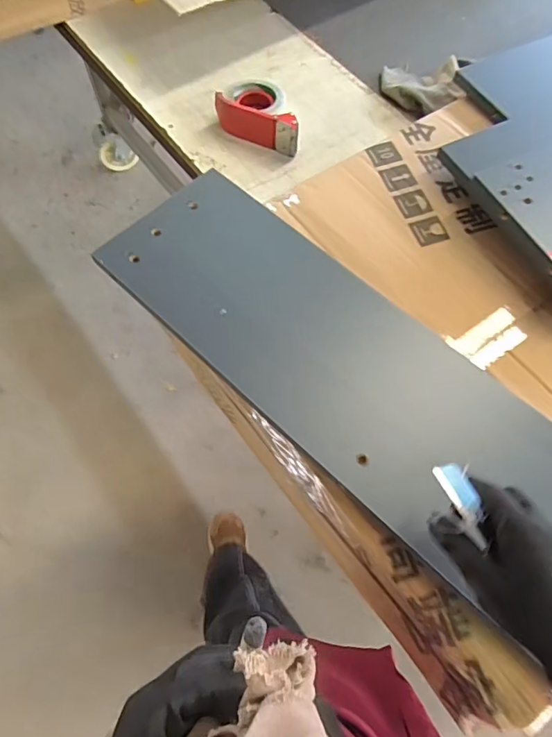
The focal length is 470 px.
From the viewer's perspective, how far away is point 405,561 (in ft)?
1.462

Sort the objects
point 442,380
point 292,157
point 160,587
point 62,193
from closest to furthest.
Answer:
point 442,380 < point 292,157 < point 160,587 < point 62,193

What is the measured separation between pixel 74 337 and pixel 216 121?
80.8 centimetres

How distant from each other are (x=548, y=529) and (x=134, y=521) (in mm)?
1126

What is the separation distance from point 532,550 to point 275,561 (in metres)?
0.967

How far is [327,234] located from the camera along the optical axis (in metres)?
0.612

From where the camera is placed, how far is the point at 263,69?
2.922ft

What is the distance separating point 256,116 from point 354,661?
0.819m

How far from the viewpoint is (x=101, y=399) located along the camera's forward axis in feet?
4.361

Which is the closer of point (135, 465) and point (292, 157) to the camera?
point (292, 157)

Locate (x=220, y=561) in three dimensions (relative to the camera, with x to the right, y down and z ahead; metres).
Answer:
(-0.122, 0.426, 1.045)

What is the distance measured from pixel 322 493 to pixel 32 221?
4.919ft

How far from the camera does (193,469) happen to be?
126.6 centimetres

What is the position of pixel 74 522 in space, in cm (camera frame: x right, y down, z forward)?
(-52.6, 40.3, 123.1)

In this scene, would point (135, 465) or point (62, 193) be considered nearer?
point (135, 465)

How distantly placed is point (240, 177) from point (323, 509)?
1.829 feet

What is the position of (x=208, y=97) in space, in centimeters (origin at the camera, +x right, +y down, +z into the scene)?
(-12.5, -49.9, 87.0)

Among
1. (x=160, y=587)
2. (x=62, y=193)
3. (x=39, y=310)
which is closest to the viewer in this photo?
(x=160, y=587)

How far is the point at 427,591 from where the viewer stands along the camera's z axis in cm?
43.5

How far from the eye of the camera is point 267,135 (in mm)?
796

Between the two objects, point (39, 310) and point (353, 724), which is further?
point (39, 310)

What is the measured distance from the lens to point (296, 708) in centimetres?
25.4

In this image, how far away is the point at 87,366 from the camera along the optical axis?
4.438 ft
